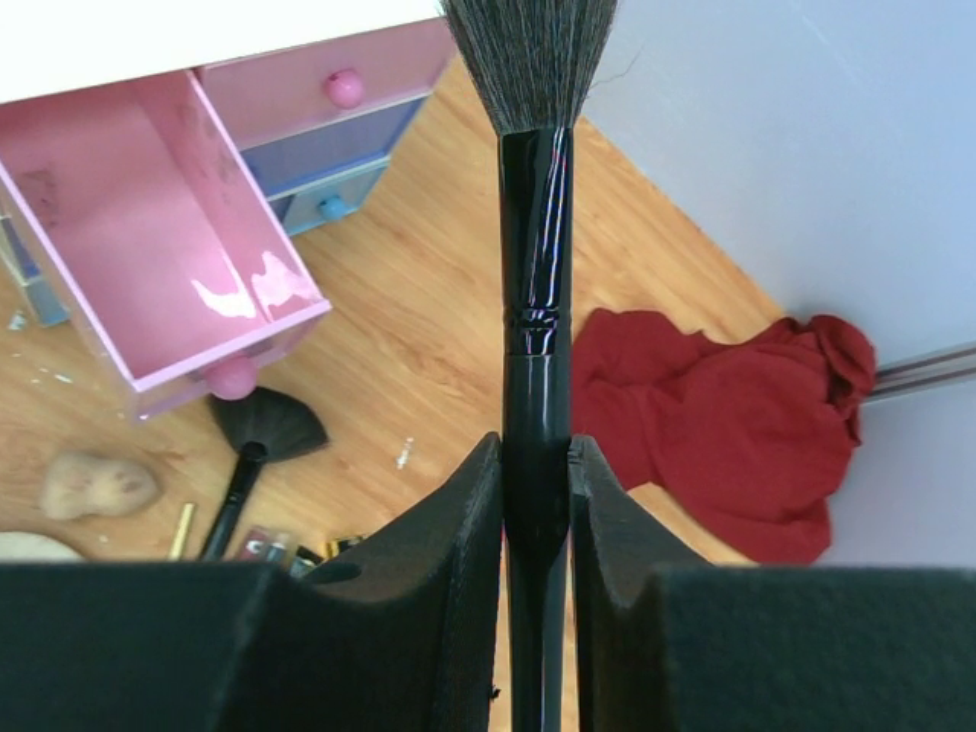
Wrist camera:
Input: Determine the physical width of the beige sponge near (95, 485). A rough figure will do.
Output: around 3 cm
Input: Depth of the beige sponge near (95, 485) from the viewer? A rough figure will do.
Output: around 37 cm
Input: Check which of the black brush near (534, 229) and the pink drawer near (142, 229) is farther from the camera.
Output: the pink drawer
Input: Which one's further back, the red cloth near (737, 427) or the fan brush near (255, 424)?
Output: the red cloth
